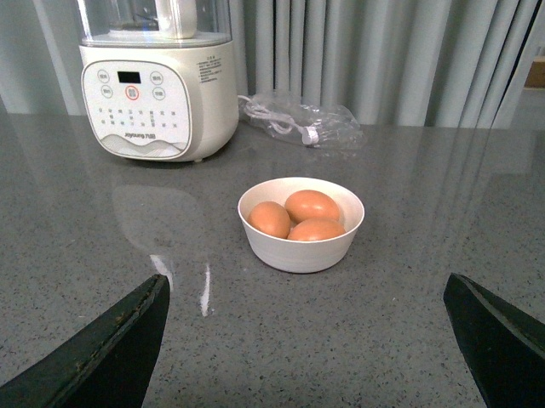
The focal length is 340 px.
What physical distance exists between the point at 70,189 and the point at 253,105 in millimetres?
372

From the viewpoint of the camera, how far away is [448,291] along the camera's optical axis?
101 millimetres

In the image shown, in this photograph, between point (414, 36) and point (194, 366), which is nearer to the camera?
point (194, 366)

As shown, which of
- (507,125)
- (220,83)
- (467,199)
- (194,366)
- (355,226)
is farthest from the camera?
(507,125)

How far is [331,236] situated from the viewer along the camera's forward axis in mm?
293

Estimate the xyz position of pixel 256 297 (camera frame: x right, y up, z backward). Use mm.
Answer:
(-14, -76, -286)

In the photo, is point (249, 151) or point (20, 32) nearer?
point (249, 151)

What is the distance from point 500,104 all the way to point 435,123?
12.4cm

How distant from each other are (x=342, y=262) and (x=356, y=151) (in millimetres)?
304

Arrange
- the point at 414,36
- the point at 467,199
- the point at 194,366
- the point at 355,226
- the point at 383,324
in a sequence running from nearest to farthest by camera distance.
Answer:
the point at 194,366
the point at 383,324
the point at 355,226
the point at 467,199
the point at 414,36

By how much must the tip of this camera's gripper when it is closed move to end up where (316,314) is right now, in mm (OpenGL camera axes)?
(26, -63, -170)

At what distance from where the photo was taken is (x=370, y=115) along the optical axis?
710 mm

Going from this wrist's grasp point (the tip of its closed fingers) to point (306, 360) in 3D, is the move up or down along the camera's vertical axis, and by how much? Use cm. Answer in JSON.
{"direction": "down", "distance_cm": 8.4}

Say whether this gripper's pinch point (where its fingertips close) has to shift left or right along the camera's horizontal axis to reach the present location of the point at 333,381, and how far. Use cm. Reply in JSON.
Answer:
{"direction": "right", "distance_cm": 3.2}

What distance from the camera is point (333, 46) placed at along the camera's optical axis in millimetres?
632

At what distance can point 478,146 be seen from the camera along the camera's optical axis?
605 millimetres

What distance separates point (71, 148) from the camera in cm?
58.8

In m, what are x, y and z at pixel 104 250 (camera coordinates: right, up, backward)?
(-0.170, -0.042, -0.340)

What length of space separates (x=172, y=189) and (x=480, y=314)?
0.42 meters

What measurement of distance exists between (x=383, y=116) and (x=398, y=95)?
0.05 meters

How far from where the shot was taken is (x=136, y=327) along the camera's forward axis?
80 millimetres

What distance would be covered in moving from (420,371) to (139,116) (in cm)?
42.9

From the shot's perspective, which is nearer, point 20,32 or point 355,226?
point 355,226

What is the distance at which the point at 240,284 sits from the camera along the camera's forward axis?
0.30m

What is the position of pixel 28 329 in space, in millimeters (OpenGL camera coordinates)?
(-187, -93, -256)

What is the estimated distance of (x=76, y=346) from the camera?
68 mm

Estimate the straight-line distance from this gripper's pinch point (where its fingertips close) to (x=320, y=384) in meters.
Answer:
0.15
